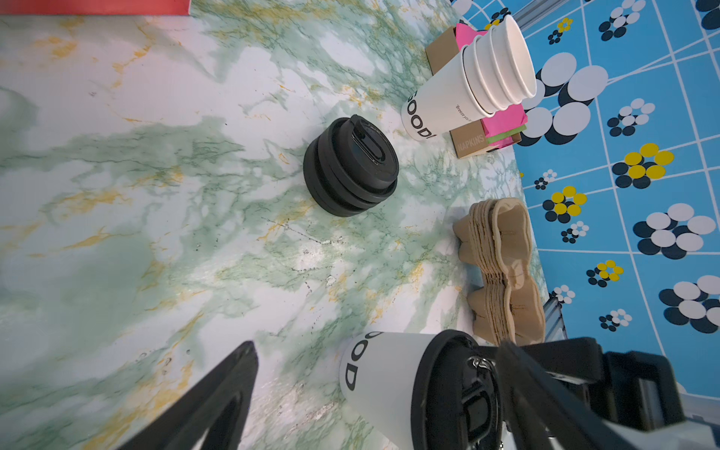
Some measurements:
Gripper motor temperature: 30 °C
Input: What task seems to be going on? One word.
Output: Lidding
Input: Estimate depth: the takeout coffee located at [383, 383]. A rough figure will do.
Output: 187 mm.
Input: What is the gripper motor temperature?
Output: The gripper motor temperature is 30 °C.
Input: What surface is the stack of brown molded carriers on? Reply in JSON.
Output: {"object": "stack of brown molded carriers", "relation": "on", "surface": "marble-patterned countertop"}
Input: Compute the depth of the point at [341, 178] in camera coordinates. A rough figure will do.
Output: 224 mm.
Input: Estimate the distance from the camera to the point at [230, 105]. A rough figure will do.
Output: 219 mm.
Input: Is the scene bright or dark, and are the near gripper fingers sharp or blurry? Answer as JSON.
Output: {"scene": "bright", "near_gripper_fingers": "blurry"}
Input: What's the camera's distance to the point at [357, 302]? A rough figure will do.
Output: 266 mm.
